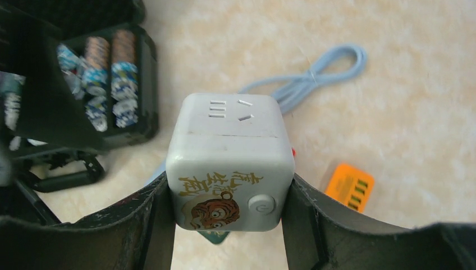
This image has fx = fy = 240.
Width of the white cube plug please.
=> 5.4 cm
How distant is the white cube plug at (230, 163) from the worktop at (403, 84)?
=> 38.3 cm
